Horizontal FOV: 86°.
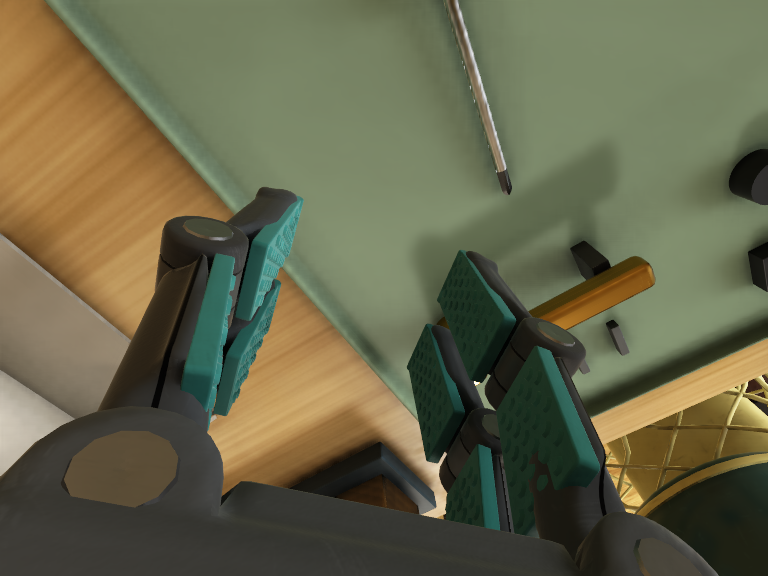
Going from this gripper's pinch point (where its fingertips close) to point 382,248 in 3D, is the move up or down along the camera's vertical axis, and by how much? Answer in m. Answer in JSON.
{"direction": "up", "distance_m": 0.032}

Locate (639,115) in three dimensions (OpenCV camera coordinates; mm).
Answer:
(137, -93, 222)

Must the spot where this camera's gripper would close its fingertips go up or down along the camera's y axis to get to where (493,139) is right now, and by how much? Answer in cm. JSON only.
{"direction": "up", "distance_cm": 8.4}

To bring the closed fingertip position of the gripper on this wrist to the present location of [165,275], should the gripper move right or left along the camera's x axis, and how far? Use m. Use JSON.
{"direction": "left", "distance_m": 0.033}

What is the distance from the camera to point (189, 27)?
186 millimetres

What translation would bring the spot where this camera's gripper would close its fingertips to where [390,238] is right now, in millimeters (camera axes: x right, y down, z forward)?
(11, -37, 118)

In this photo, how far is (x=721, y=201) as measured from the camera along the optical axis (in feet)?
0.827

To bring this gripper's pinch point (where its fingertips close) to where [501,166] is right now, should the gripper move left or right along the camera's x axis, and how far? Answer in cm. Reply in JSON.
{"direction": "right", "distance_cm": 7.0}

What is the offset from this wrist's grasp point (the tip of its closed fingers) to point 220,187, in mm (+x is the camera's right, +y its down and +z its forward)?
(-77, -60, 85)

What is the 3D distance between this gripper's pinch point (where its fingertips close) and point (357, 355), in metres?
0.171

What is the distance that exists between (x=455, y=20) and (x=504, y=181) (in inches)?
3.22

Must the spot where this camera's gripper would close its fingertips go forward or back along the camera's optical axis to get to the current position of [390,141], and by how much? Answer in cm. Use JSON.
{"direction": "forward", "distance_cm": 9.0}

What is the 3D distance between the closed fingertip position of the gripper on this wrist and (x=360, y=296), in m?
0.137

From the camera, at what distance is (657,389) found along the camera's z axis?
0.338m

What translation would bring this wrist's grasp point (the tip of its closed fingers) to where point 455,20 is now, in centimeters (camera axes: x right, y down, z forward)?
(3.9, -12.5, 5.3)

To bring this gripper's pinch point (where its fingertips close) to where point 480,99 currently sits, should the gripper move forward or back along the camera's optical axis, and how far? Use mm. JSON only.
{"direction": "forward", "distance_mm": 72}

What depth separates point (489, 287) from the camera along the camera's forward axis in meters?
0.113

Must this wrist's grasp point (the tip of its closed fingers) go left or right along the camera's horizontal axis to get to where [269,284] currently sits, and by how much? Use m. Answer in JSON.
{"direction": "left", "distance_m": 0.022}

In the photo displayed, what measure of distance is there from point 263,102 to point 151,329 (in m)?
0.176
